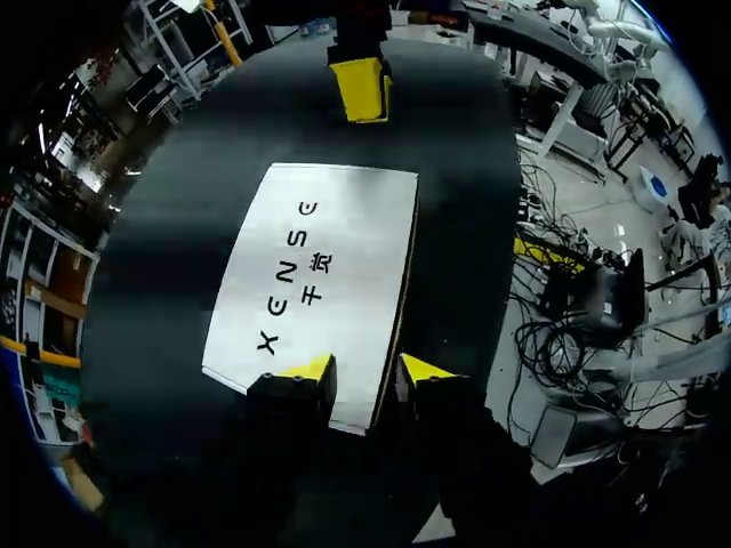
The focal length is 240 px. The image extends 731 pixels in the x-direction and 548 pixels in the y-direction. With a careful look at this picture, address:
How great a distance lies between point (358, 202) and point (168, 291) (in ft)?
0.820

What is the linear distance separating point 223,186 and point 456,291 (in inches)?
11.51

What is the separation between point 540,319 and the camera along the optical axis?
760 mm

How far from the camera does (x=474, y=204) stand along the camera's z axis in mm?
214

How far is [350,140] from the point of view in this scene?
25.3 centimetres

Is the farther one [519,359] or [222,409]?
[519,359]

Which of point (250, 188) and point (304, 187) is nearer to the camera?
point (304, 187)

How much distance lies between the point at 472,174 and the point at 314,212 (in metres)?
0.170

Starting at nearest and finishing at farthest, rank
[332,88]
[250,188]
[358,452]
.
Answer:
1. [358,452]
2. [250,188]
3. [332,88]

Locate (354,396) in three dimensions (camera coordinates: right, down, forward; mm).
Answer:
(-8, 78, 131)

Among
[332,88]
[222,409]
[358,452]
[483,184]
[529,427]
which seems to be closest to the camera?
[358,452]

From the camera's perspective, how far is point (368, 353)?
0.140 metres

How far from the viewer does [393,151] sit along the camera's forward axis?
24.2 centimetres

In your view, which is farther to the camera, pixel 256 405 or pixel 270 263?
pixel 270 263

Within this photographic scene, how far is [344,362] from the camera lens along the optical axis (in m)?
0.139

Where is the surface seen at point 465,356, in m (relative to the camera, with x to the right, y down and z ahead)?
(0.079, 0.071, 0.174)

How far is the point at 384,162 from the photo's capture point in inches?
9.34

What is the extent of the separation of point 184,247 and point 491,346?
0.346 meters

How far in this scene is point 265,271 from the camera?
16.4 cm

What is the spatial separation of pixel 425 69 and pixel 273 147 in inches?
11.78

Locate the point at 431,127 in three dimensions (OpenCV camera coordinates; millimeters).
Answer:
(78, -172, 252)

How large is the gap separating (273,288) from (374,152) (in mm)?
179

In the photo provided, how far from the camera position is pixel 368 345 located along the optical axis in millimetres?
142
